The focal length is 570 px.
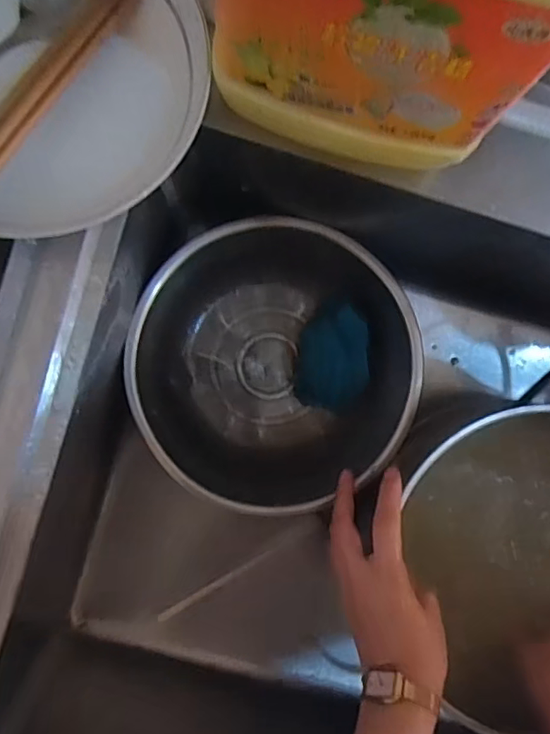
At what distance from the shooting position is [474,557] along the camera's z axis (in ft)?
1.51

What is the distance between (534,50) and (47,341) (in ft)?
0.90

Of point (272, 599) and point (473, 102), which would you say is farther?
point (272, 599)

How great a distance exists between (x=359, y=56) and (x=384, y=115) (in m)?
0.04

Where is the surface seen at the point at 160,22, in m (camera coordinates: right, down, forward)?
(-0.064, -0.192, 0.315)

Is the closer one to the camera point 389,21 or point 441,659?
point 389,21

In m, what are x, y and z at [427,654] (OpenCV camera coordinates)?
(0.103, 0.194, 0.381)

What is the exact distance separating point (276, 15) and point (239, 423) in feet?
1.19

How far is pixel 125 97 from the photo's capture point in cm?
32.7

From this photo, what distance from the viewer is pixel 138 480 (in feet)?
1.69

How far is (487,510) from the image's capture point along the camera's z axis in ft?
1.50

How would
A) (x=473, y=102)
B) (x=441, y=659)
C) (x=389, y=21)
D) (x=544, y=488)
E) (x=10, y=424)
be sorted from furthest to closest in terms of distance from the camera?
(x=544, y=488), (x=441, y=659), (x=10, y=424), (x=473, y=102), (x=389, y=21)

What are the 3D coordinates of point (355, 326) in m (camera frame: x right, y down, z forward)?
(0.072, -0.036, 0.509)

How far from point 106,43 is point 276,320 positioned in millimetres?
277

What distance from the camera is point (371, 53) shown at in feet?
0.77

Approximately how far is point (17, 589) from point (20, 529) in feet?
0.12

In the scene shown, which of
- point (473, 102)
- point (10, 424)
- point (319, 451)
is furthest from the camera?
point (319, 451)

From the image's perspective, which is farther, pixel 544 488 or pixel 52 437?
pixel 544 488

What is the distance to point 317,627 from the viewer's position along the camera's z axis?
0.55 m

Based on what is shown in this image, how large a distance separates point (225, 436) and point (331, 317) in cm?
14.7

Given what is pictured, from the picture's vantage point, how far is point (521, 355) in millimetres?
557

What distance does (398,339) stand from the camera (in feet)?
1.60

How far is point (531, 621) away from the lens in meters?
0.45
